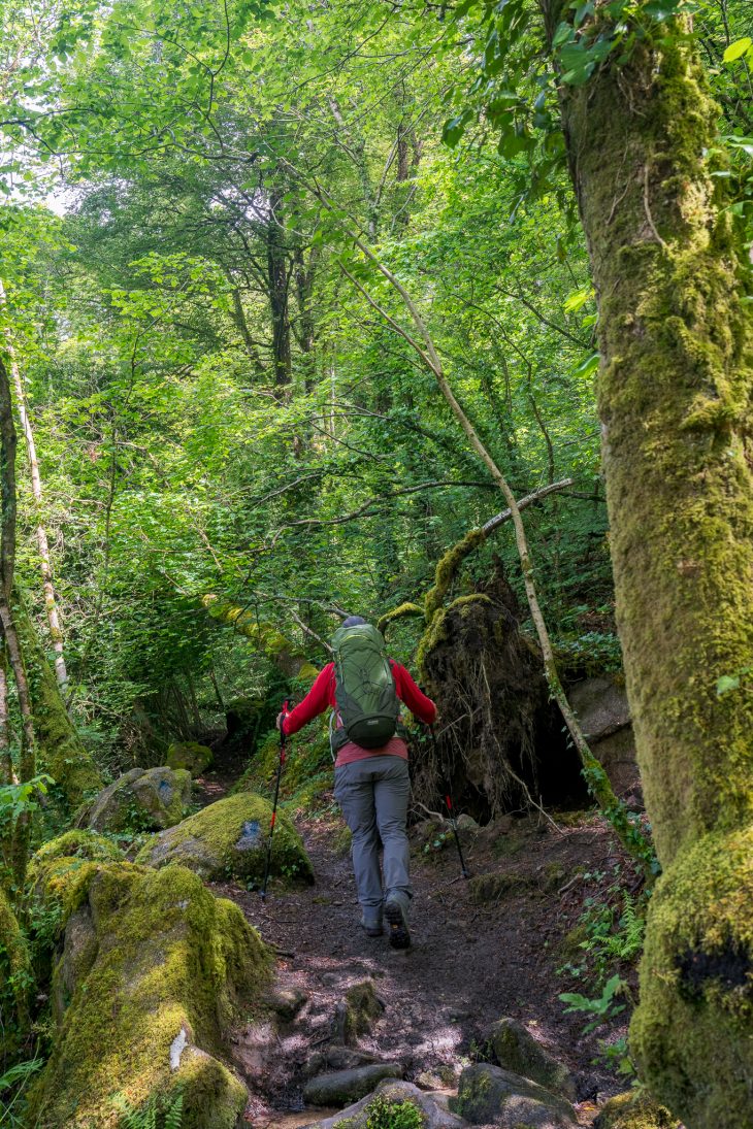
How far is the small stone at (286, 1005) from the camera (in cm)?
415.4
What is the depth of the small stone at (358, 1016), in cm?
387.9
